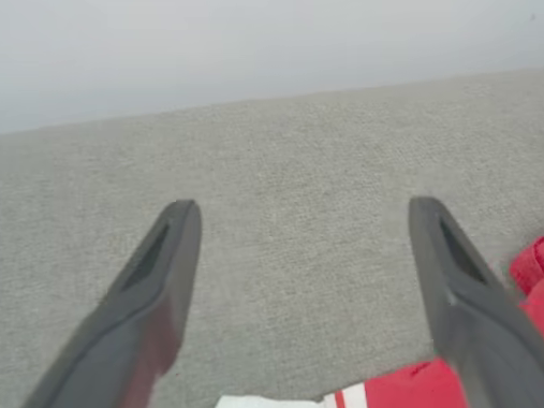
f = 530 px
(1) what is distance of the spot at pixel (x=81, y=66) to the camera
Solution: 57.5 centimeters
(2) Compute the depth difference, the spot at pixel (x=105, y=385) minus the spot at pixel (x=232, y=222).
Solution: -25.2 centimeters
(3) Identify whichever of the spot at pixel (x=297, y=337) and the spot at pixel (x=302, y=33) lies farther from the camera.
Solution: the spot at pixel (x=302, y=33)
